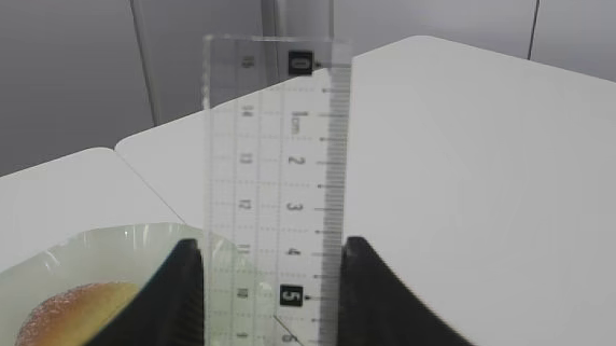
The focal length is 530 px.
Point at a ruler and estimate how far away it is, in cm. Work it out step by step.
Location: (277, 93)
Opposite edges: (205, 228), (342, 232)
Apparent span = sqrt((342 - 205)**2 + (232 - 228)**2) = 137 px
Actual span ~ 3.0 cm
Depth = focal length * actual span / apparent span = 530 * 3.0 / 137 = 11.6 cm
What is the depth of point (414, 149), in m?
0.622
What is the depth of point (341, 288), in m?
0.105
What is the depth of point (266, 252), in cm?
11.6
